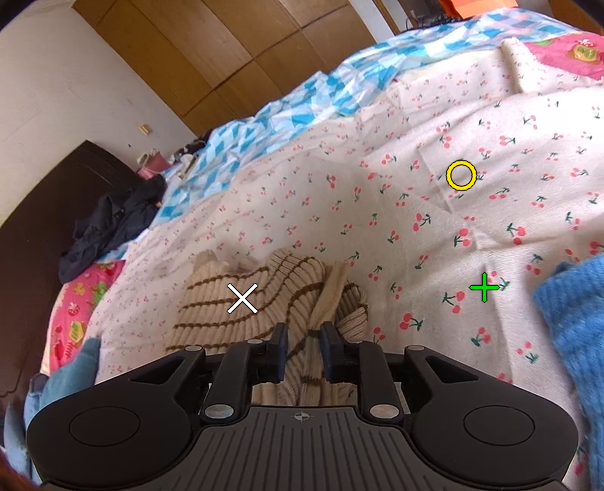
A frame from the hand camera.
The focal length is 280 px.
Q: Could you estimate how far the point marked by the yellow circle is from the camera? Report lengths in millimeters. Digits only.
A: 221
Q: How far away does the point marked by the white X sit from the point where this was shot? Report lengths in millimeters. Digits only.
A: 247
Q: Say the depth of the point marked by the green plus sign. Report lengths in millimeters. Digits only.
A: 140
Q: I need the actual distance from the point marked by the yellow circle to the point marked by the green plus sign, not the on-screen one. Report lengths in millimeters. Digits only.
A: 130
